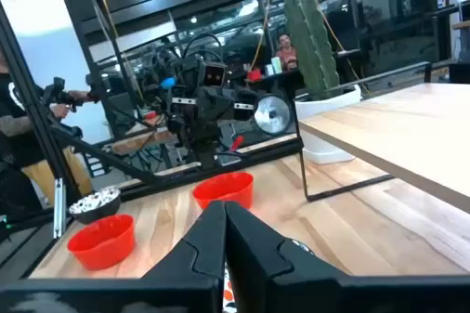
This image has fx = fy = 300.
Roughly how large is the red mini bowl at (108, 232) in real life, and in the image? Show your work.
Real size ~ 10.1 cm
Edge pixels: (75, 256), (133, 230)
Apparent size = sqrt((133 - 75)**2 + (256 - 230)**2) = 64 px
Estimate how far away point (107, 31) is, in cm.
287.3
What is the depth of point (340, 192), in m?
0.514
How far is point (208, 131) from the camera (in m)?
0.749
